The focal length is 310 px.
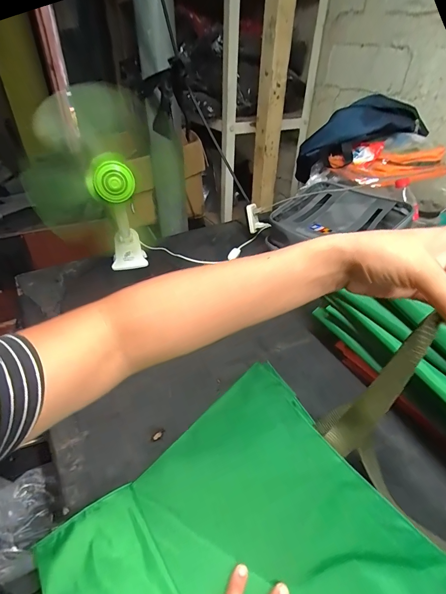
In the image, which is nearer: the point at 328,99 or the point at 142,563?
the point at 142,563

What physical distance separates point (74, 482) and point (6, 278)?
44.02 inches

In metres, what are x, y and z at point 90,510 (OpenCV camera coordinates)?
(-0.155, 0.250, 0.367)

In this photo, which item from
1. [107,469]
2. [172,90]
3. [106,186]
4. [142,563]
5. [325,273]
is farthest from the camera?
[172,90]

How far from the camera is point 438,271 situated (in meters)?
0.211

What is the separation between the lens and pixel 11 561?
68.5 cm

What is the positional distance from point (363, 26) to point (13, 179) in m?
1.407

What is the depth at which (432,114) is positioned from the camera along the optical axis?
3.391ft

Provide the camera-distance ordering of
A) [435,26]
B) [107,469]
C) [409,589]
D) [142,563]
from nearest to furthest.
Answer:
[409,589] → [142,563] → [107,469] → [435,26]

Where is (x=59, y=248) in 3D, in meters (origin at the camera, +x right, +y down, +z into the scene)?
(-0.730, -0.216, 1.400)

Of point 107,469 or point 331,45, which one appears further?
point 331,45

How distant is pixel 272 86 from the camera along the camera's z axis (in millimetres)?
1011

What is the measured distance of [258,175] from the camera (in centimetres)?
119.8

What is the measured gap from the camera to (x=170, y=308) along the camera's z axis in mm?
252

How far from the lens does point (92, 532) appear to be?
0.355 m

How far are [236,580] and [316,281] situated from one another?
0.325m

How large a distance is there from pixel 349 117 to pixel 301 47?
2.259 ft

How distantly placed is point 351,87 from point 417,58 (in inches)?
9.82

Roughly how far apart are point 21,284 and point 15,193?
2.563 ft

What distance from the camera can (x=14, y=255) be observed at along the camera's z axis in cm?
125.5

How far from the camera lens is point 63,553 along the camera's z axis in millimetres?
339

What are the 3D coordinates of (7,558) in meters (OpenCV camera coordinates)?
(-0.470, 0.571, 0.686)

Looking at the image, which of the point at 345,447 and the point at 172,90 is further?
the point at 172,90
